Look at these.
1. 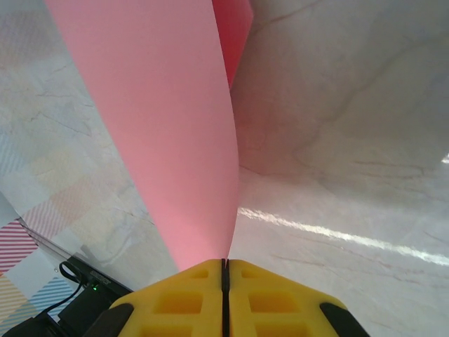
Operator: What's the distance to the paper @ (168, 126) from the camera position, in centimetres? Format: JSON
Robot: {"answer_cm": 12.1}
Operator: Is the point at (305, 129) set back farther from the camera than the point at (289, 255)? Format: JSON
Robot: {"answer": false}
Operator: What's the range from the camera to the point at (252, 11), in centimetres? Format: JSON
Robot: {"answer_cm": 8.0}
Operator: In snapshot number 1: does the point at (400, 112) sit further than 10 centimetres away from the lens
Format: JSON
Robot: {"answer": false}
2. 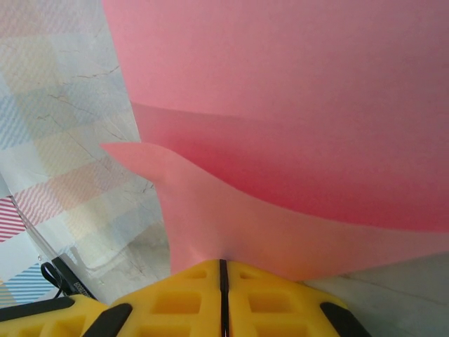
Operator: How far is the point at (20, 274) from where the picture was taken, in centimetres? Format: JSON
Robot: {"answer_cm": 56.7}
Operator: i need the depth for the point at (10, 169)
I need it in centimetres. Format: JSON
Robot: {"answer_cm": 35.5}
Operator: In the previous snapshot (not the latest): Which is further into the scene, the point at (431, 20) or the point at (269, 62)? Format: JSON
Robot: {"answer": "point at (269, 62)"}
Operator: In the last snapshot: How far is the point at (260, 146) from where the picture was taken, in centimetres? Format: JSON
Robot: {"answer_cm": 6.2}
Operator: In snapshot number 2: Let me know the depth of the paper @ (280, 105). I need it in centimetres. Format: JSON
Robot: {"answer_cm": 5.5}
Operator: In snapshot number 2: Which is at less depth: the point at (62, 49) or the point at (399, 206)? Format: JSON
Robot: {"answer": "point at (399, 206)"}
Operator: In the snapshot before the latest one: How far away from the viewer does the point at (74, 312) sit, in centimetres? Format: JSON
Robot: {"answer_cm": 35.2}
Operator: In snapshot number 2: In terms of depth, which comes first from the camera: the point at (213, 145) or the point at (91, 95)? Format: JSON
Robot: {"answer": "point at (213, 145)"}
